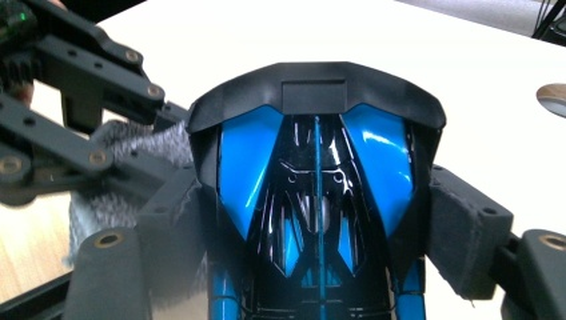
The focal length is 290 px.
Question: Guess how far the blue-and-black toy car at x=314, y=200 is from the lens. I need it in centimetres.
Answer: Depth: 7.3 cm.

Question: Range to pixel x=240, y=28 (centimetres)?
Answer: The depth is 38.3 cm.

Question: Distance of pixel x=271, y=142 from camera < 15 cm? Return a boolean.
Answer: True

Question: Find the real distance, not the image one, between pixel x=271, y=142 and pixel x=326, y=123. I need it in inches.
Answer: About 0.6 in apart.

